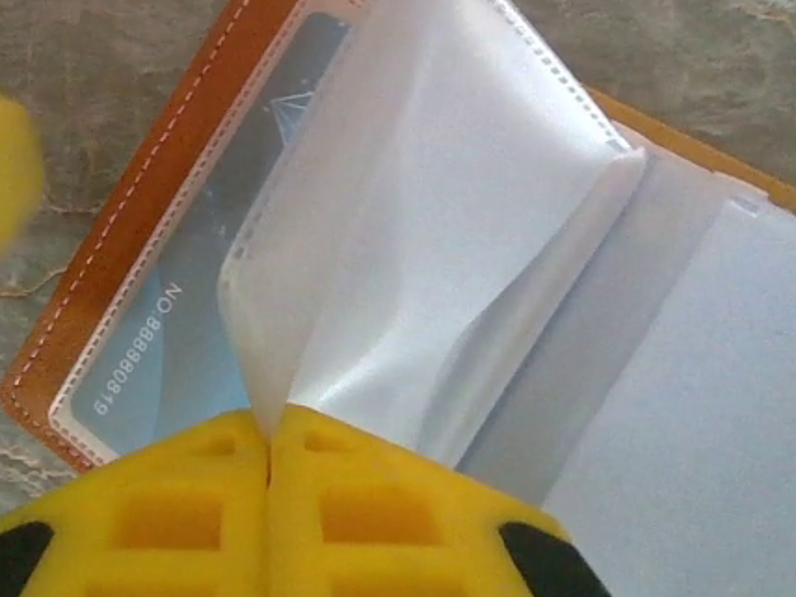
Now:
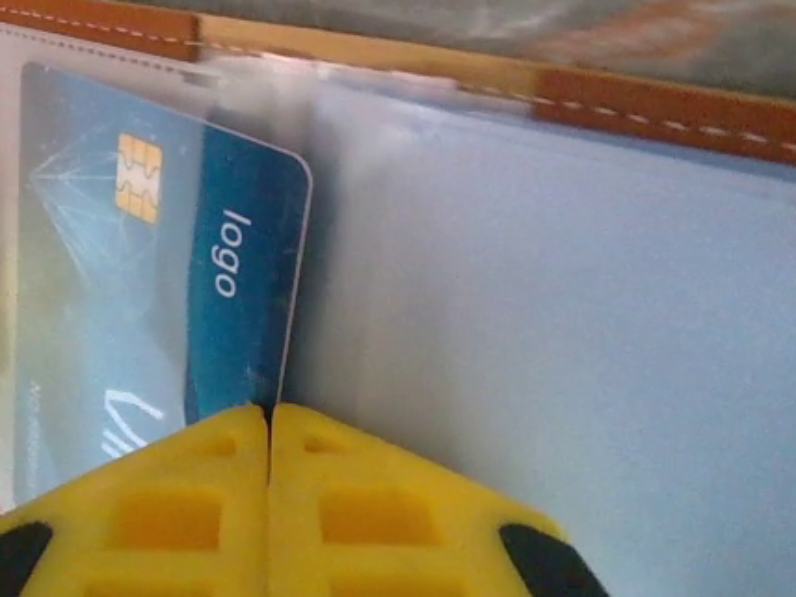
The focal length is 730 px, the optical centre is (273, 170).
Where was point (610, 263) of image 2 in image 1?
out of view
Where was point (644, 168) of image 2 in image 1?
out of view
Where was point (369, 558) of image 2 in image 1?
on the gripper
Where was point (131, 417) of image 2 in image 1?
hidden
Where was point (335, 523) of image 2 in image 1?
on the gripper
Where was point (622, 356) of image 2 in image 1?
out of view
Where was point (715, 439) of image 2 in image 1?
out of view
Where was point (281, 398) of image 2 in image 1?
moved
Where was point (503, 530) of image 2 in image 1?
on the gripper
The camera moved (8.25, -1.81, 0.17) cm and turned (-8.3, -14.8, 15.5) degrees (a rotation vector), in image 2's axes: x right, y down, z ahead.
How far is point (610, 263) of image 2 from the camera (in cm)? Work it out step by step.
Same point in image 1: out of view, so can't triangulate
Depth by eye ~ 6.8 cm
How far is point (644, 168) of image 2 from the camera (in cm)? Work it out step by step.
Same point in image 1: out of view, so can't triangulate
Depth by eye ~ 6.6 cm
